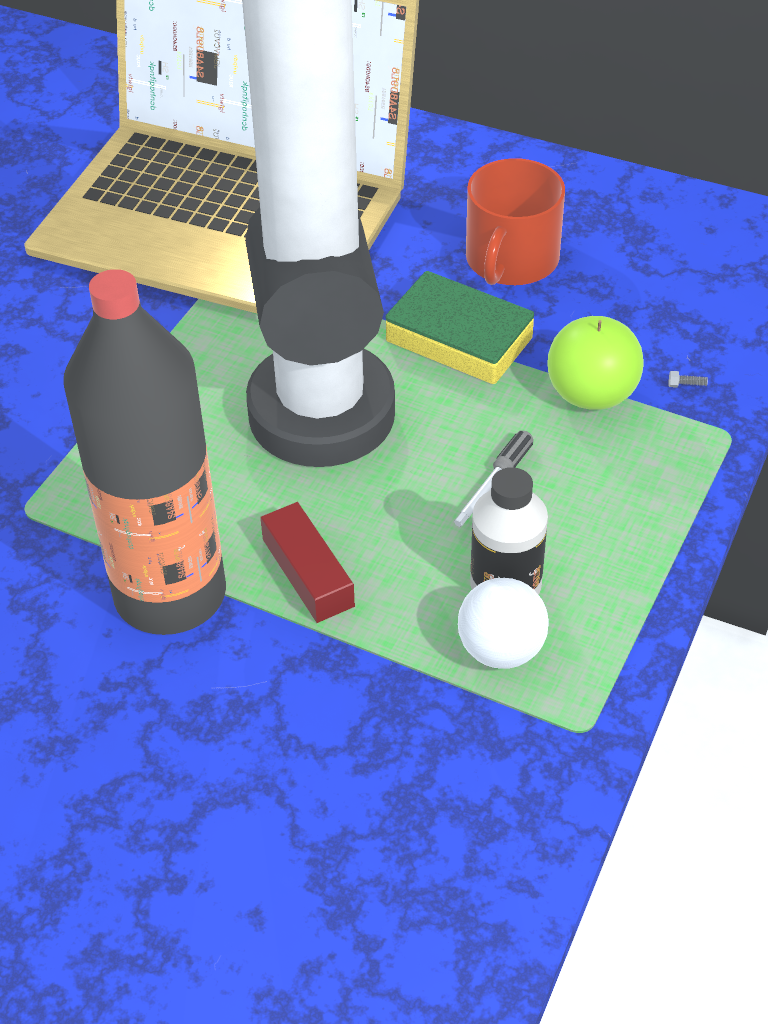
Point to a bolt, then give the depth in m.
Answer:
(685, 379), 1.401 m

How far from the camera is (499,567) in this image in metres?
1.210

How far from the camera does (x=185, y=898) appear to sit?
1095 mm

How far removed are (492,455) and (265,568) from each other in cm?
21.8

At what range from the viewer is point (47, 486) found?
52.74 inches

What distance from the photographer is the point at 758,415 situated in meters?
1.383

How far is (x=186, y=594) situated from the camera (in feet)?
3.964

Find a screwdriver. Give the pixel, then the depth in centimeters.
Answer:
(501, 461), 132.7 centimeters

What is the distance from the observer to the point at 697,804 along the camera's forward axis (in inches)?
79.39

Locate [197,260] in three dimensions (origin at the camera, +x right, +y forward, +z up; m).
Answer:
(-0.173, 1.506, 0.233)

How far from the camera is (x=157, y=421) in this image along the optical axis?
107.1cm

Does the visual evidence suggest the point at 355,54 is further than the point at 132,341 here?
Yes

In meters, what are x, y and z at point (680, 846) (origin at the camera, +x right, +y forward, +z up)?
(0.361, 1.979, -0.407)

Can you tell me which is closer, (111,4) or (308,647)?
(308,647)

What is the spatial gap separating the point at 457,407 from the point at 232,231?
30.3 centimetres

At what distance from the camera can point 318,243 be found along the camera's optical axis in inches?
47.22

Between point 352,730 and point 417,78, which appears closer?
point 352,730

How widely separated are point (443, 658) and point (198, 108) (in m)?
0.675

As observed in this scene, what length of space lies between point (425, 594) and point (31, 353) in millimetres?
444
